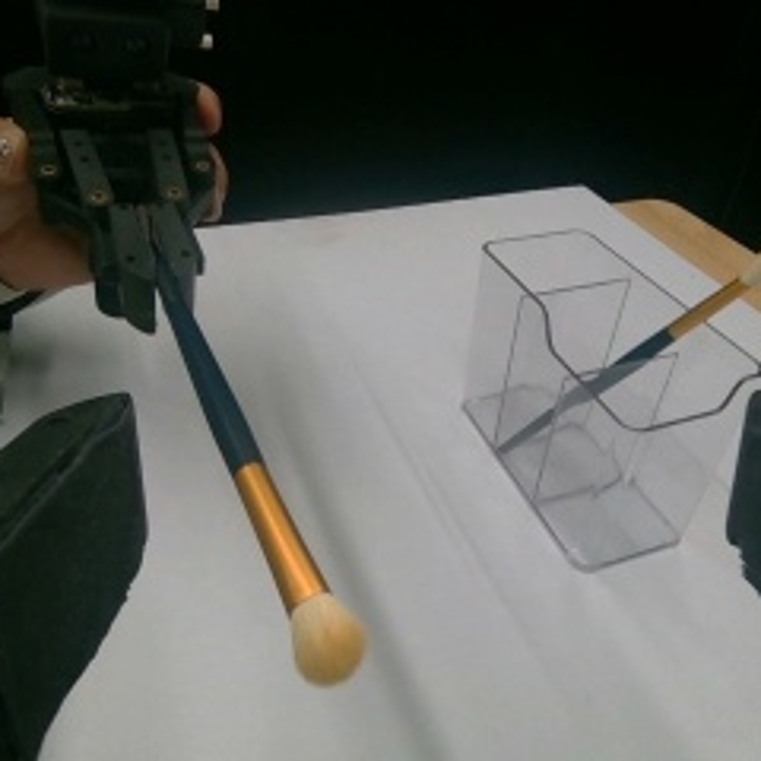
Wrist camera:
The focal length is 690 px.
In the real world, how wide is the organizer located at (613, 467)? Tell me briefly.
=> The organizer located at (613, 467): about 5.2in.
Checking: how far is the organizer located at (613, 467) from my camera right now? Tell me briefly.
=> Around 10.5in.
